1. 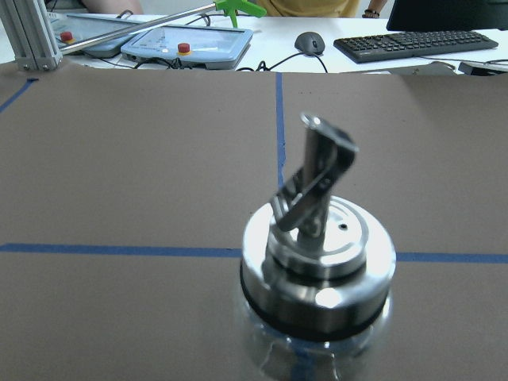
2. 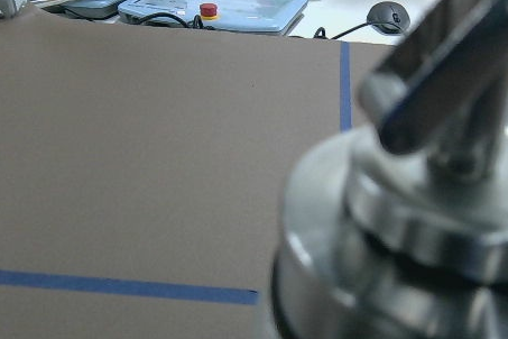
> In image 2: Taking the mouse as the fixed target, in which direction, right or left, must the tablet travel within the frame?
Right.
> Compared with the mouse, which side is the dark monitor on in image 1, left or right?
Right.
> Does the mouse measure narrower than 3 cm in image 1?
No.
